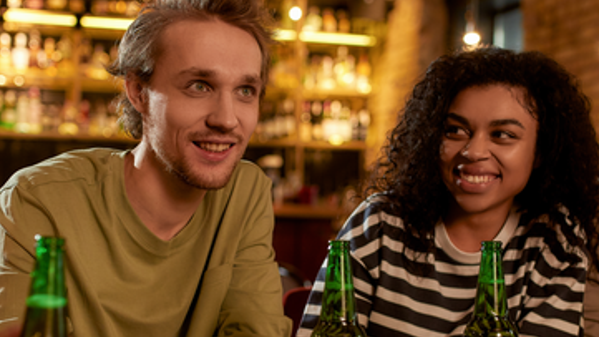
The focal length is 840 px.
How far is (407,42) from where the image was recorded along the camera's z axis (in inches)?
260

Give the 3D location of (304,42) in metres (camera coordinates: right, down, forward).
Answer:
(0.03, -0.98, 6.66)

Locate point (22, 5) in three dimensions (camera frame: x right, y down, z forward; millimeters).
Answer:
(-1934, -1130, 5855)

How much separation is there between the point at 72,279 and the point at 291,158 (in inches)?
215

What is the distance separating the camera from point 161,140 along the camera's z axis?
1.34m

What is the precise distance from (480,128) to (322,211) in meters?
3.69

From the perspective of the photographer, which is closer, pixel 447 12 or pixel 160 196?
pixel 160 196

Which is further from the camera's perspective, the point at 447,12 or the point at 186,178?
the point at 447,12

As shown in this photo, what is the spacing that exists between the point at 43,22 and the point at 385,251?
5.06 metres

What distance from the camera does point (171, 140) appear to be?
4.35 feet

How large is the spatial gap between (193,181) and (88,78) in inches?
192

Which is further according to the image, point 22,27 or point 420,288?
point 22,27

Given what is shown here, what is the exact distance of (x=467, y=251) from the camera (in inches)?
55.4

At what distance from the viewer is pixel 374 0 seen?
18.8ft

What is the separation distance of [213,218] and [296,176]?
5.03 metres

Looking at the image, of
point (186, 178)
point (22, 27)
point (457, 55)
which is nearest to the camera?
point (186, 178)

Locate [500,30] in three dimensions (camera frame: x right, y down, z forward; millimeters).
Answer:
(1437, -981, 6152)

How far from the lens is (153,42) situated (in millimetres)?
1391

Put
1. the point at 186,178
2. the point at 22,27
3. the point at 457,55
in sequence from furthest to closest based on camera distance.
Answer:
the point at 22,27 → the point at 457,55 → the point at 186,178

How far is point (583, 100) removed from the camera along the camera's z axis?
1599 mm

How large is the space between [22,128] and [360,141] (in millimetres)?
2619

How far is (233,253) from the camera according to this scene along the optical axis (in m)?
1.35

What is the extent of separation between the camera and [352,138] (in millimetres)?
6779
